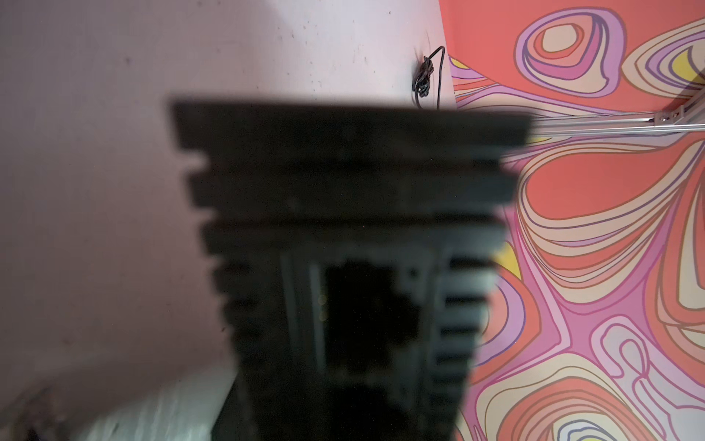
Question: Camera-to-point at 550,265 range?
Answer: 60.3 cm.

Question: What margin of depth does the point at 290,31 have over the point at 118,255?
Answer: 4.9 cm.

Question: The point at 136,418 from the point at 290,31, distance?
Answer: 15.4 cm.

